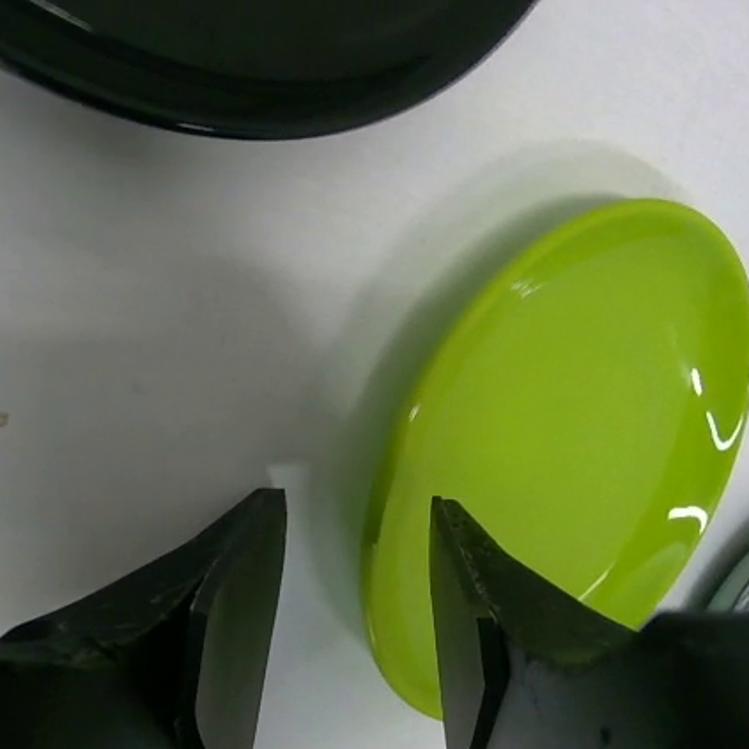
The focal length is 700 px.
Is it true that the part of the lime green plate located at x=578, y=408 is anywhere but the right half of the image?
No.
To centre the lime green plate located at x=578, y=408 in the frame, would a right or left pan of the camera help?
Right.
